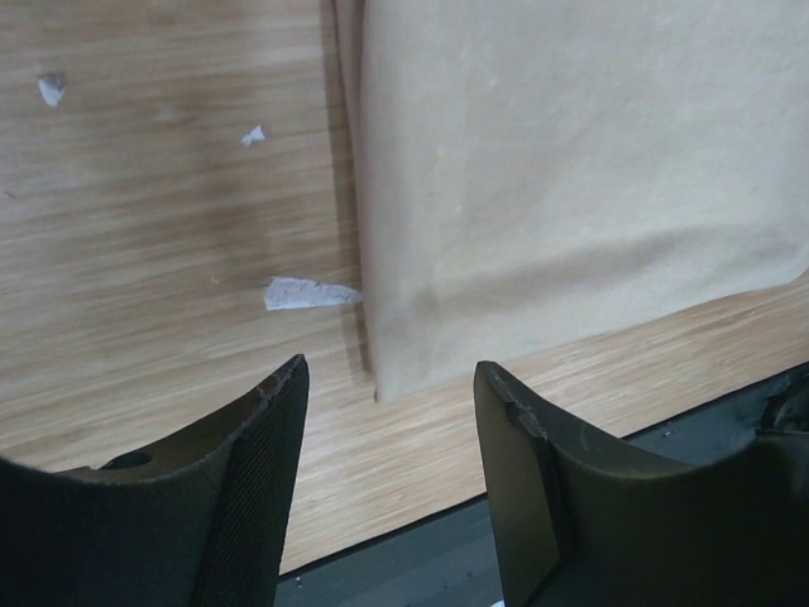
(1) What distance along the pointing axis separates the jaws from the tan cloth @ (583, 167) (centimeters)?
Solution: Approximately 7.6 centimeters.
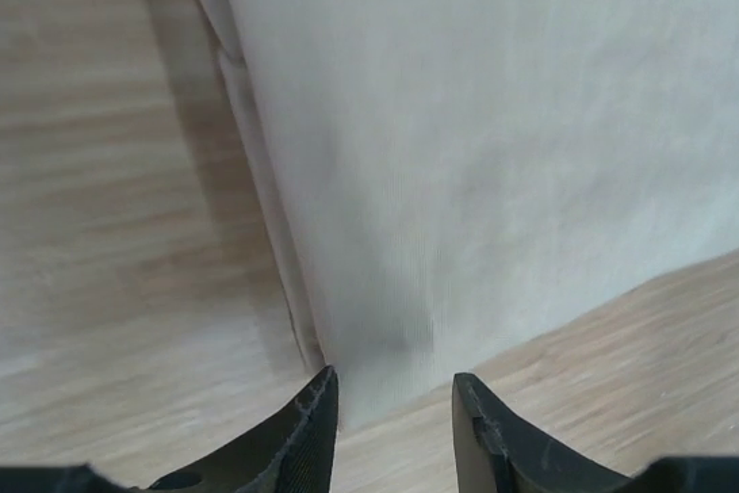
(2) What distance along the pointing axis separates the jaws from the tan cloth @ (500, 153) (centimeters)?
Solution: Approximately 7.1 centimeters.
